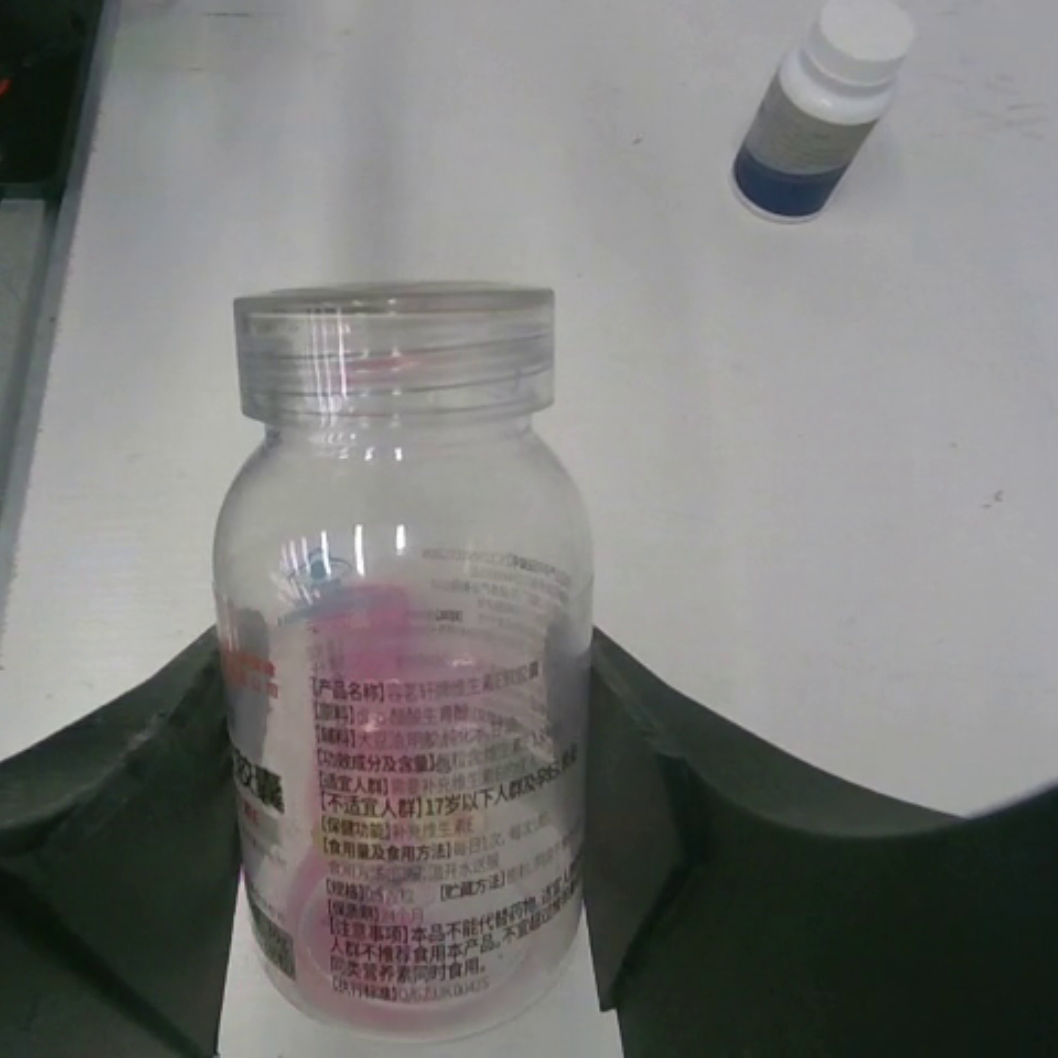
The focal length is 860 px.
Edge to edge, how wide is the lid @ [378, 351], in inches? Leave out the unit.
0.5

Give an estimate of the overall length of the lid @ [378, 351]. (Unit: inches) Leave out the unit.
1.4

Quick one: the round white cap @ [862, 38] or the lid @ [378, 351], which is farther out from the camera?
round white cap

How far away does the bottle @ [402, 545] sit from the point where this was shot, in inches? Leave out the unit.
3.7

